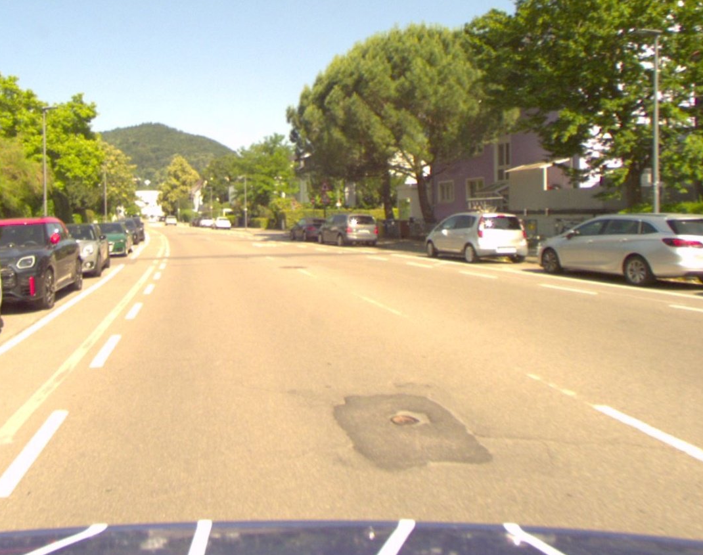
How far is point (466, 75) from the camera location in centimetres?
2837

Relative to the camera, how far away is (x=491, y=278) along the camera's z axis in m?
16.0

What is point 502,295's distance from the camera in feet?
41.8

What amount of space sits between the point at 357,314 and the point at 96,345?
4.16m

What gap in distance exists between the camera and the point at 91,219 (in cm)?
5342

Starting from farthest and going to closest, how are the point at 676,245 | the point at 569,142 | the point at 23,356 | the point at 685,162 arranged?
the point at 569,142
the point at 685,162
the point at 676,245
the point at 23,356

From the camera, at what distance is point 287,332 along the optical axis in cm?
852

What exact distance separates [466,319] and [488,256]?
936 cm

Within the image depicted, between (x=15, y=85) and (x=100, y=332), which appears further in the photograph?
(x=15, y=85)

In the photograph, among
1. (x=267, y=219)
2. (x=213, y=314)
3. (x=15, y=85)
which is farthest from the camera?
(x=267, y=219)

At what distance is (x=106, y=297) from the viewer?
38.8 ft

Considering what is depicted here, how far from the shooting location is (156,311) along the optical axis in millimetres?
10032

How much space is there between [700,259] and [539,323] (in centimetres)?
495

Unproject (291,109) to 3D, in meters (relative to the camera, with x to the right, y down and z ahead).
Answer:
(-4.10, -10.64, 37.31)

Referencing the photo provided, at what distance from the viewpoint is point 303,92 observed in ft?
129

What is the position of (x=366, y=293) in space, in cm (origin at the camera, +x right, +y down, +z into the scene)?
(13, 30, 1257)

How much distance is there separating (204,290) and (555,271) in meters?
8.62

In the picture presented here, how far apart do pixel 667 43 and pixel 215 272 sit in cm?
1319

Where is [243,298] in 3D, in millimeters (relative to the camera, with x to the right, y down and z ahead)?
(-2249, 421, 11787)

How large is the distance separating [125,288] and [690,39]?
1641 centimetres

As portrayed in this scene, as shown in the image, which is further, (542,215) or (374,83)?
(542,215)

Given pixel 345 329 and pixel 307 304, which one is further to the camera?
pixel 307 304

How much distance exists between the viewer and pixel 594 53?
62.3 ft
